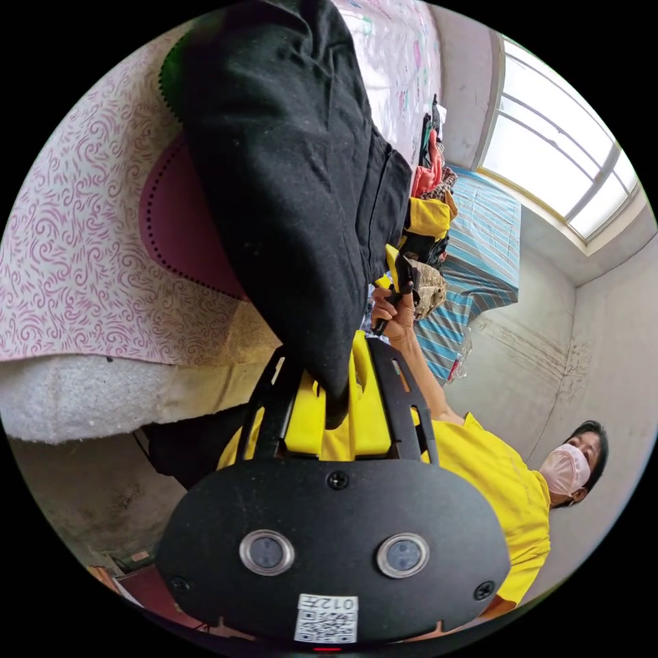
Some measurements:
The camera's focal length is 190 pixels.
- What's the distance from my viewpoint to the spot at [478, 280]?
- ~102.5 cm
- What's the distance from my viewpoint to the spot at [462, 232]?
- ~101.0 cm
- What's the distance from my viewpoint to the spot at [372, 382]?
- ~8.6 cm
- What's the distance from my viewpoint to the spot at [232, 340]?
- ~13.0 cm
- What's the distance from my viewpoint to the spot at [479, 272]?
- ~100.5 cm
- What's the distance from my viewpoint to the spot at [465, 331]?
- ~103.7 cm
